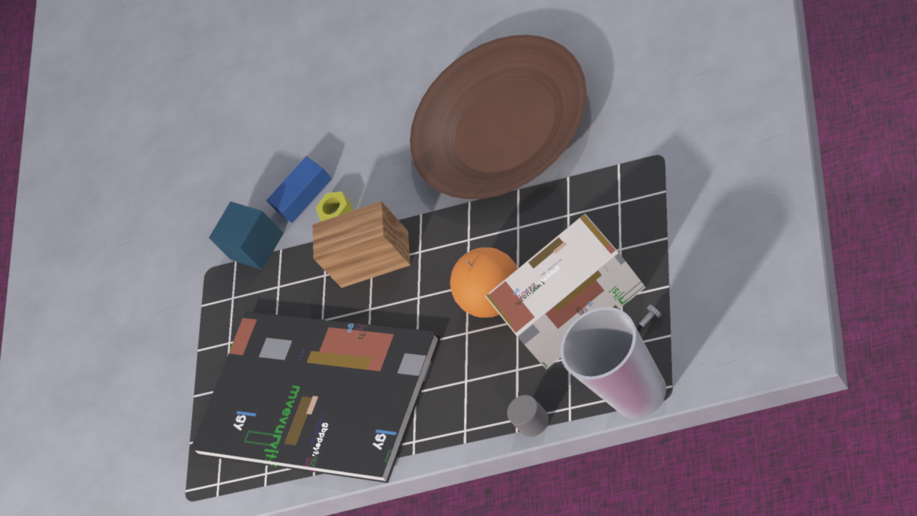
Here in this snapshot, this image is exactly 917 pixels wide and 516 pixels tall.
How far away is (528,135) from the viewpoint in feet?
8.14

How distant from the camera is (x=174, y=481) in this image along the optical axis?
246.3 cm

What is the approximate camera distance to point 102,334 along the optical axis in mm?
2608

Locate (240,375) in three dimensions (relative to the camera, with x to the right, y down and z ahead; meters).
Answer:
(-0.216, 0.117, 2.477)

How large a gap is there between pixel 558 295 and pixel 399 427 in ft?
0.68

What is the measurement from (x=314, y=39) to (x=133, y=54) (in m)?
0.24

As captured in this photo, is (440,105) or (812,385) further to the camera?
(440,105)

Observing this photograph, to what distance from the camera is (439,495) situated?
3159 mm

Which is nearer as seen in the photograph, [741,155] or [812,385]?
[812,385]

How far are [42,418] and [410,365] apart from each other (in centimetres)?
43.6

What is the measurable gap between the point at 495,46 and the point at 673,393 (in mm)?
469

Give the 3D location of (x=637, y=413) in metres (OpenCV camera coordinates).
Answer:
(0.161, 0.140, 2.247)

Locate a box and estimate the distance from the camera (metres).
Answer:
(563, 288), 2.284 metres

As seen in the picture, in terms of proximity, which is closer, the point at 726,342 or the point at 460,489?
the point at 726,342

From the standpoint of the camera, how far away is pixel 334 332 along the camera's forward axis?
245.1cm

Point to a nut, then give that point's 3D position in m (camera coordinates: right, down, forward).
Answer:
(332, 203), at (-0.129, -0.055, 2.547)

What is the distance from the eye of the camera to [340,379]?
2.42 meters

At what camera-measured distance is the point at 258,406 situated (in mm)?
2446

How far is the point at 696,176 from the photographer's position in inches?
93.25
